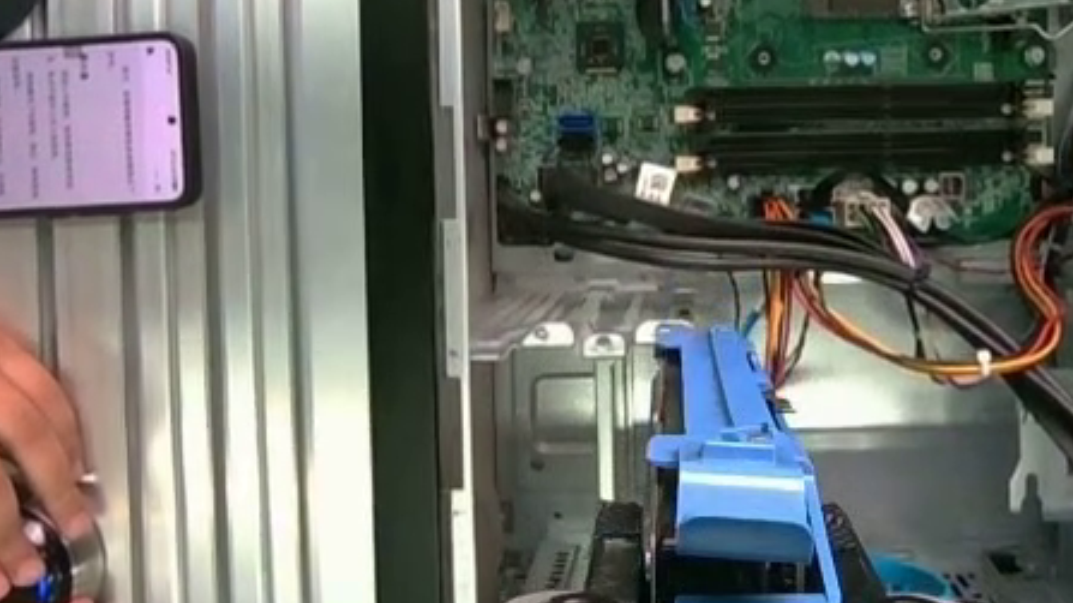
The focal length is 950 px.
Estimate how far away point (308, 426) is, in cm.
43.6
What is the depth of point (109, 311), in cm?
43.6
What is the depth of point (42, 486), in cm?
41.0
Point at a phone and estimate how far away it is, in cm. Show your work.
Pixel: (75, 123)
Opposite edges: (45, 41), (53, 214)
Size in the image = sqrt((53 - 45)^2 + (214 - 41)^2) = 173 px
True size ≈ 7.8 cm
Depth = focal length * true size / size in the image = 950 * 7.8 / 173 = 42.8 cm
